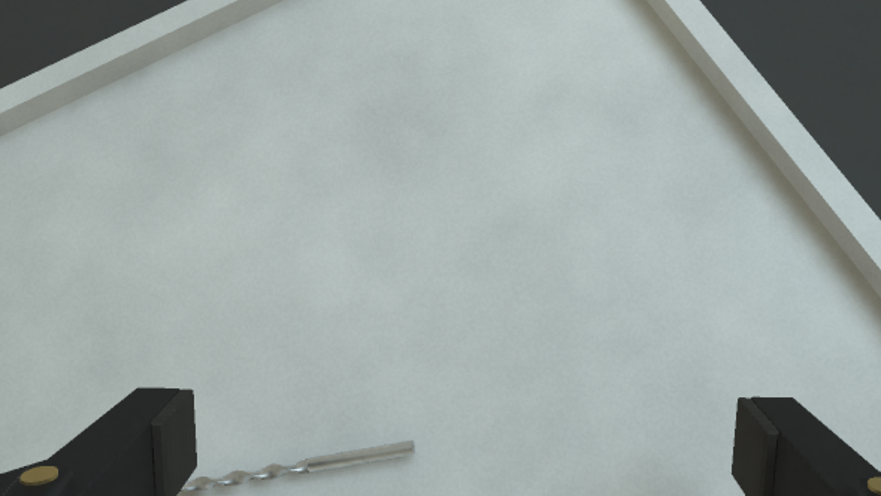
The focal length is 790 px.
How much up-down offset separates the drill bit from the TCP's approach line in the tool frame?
down: 0.023 m
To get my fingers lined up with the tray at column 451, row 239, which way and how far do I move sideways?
left: 0.004 m
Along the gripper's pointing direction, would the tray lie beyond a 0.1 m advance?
no
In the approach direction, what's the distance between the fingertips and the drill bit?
~0.031 m
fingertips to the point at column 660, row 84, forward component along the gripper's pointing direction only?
~0.081 m
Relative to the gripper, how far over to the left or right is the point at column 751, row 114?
right: 0.073 m
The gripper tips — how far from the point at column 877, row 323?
~0.106 m
